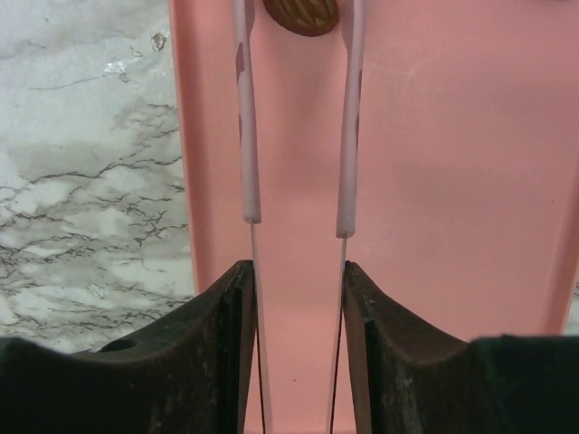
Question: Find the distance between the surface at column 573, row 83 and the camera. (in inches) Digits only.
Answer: 7.7

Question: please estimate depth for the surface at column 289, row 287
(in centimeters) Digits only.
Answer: 23.3

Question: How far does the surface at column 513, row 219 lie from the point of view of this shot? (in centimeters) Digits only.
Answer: 21.8

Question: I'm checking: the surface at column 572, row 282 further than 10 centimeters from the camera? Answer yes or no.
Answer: yes

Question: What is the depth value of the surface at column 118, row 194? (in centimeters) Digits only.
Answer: 22.0

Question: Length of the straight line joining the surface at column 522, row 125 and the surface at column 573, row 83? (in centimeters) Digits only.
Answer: 3.2

